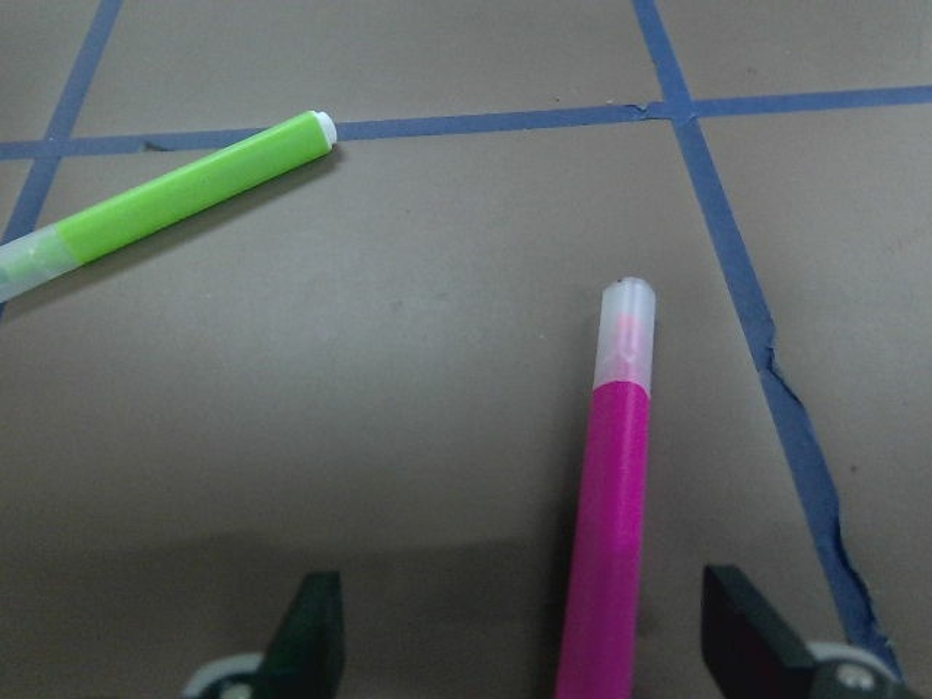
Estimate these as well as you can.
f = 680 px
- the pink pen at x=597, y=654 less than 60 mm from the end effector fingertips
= yes
